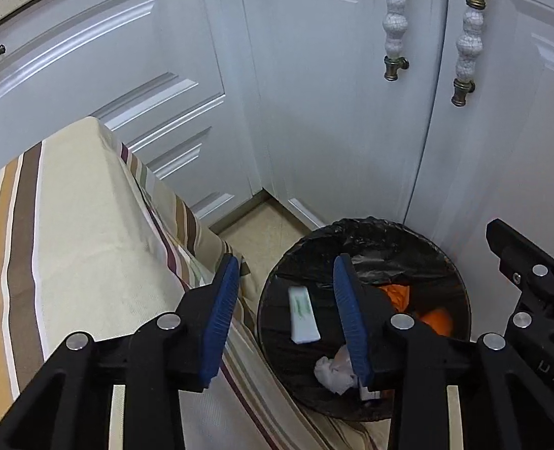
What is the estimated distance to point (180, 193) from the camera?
0.664m

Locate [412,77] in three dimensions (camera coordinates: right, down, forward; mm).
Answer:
(138, -147, 272)

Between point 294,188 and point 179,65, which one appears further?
point 294,188

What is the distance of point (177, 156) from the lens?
0.602 meters

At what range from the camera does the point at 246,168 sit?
75.0 cm

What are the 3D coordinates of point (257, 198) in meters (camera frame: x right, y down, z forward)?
(-0.053, -0.074, 0.875)

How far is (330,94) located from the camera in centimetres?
39.5

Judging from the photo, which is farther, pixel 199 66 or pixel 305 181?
pixel 305 181

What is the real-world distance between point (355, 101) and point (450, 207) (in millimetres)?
180

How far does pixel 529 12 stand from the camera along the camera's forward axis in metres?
0.136

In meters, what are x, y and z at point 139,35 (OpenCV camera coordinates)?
(-0.225, -0.293, 0.396)

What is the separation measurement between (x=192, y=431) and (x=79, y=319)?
88 mm

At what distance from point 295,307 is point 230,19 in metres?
0.480

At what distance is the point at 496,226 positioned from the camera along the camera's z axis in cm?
12.3

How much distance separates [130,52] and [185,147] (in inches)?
9.15

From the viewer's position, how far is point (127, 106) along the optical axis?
46.9cm

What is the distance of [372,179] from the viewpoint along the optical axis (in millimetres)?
438

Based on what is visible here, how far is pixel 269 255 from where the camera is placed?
2.740 feet

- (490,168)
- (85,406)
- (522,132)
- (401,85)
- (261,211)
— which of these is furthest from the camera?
(261,211)

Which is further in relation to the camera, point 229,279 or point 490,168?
point 490,168

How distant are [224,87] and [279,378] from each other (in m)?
0.516

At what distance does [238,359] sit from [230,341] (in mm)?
18

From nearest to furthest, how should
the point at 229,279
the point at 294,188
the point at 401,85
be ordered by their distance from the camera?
the point at 229,279
the point at 401,85
the point at 294,188
